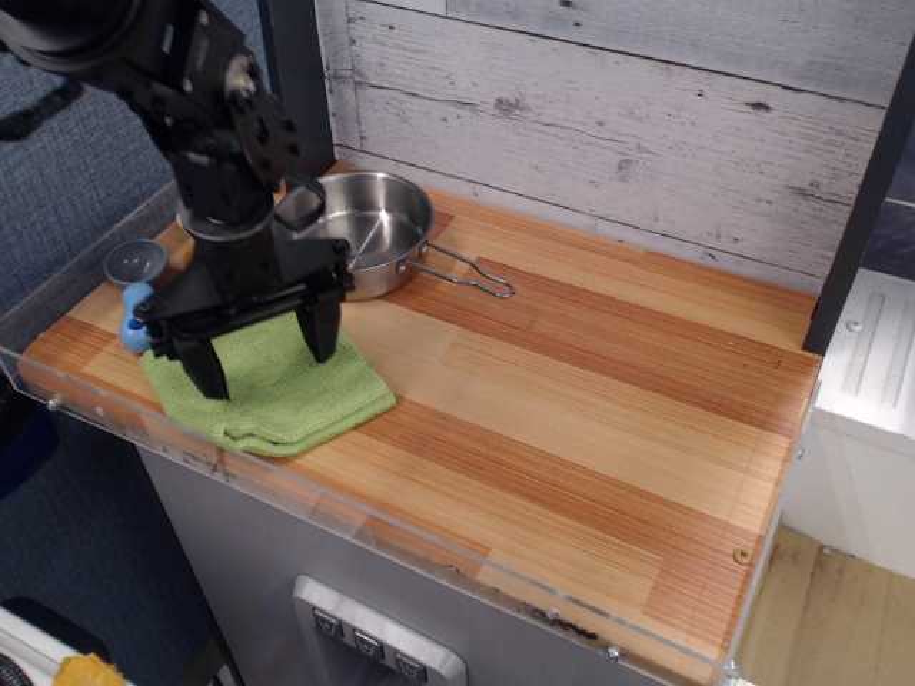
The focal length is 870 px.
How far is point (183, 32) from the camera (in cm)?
28.0
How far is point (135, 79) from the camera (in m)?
0.27
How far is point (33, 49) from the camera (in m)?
0.24
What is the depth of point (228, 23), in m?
0.30
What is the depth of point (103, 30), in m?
0.24
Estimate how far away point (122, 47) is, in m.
0.26
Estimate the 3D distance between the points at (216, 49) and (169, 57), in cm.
1.9
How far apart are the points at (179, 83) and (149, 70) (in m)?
0.01
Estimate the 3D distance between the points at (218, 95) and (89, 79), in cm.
4.1
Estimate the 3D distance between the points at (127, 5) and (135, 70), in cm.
3.4
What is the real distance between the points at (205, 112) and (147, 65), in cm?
3.1
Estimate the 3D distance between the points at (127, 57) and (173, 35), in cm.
2.5
